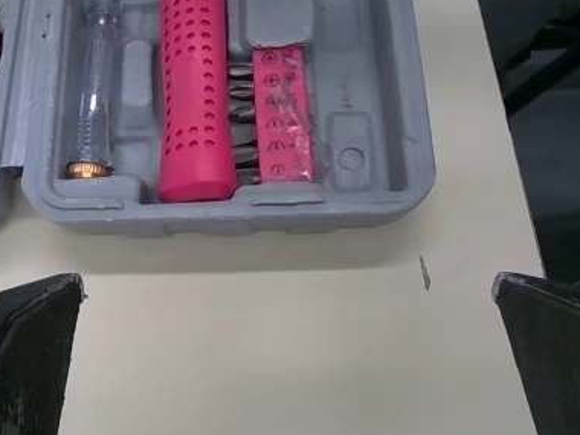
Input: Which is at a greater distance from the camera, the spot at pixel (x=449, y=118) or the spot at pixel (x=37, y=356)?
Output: The spot at pixel (x=449, y=118).
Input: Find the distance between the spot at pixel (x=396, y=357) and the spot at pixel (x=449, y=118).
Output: 8.2 centimeters.
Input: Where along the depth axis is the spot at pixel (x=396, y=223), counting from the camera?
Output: 18.9 centimeters.
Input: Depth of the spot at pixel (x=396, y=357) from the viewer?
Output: 17.4 centimeters.
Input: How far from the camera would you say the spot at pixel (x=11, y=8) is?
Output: 19.5 centimeters.
